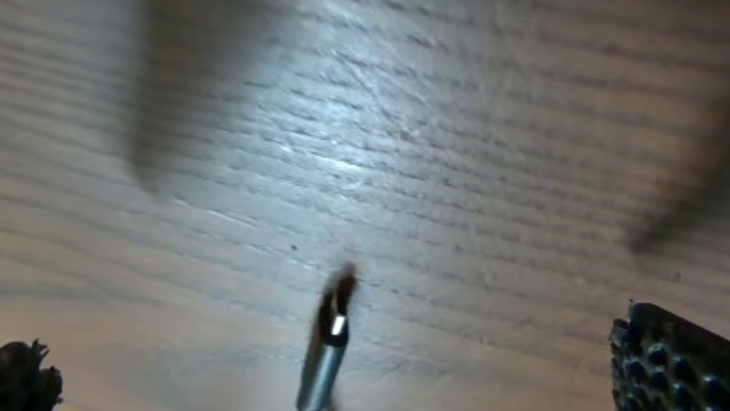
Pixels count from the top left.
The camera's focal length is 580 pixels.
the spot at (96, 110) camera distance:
9.6 centimetres
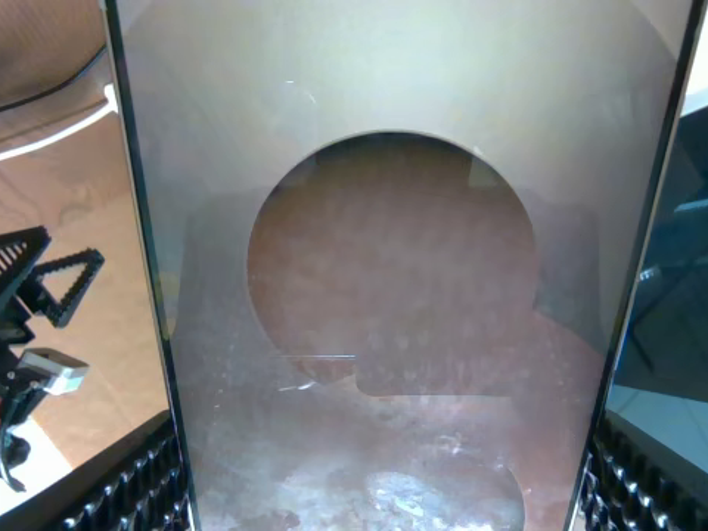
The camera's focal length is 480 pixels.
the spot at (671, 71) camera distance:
6.5 centimetres
